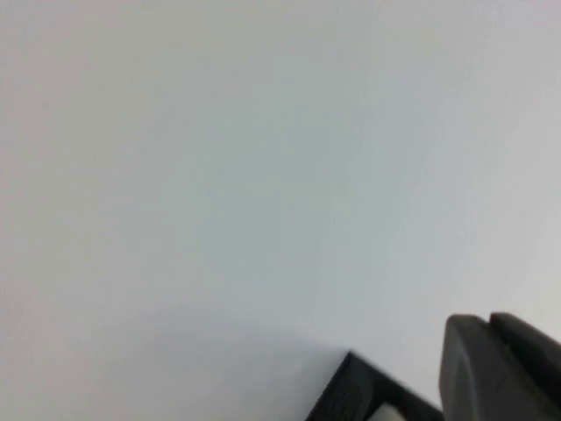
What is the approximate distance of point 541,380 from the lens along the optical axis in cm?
8.8

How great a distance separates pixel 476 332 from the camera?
0.100m

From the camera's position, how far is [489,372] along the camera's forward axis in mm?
86

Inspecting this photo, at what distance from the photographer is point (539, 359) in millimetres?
90

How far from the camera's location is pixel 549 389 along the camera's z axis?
8.7 cm

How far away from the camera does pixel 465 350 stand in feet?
0.317

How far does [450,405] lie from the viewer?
0.359 feet

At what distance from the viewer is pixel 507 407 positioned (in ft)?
0.249

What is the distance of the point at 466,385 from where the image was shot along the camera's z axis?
0.317 feet

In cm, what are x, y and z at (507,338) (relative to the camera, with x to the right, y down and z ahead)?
(4.2, 2.2, 9.8)
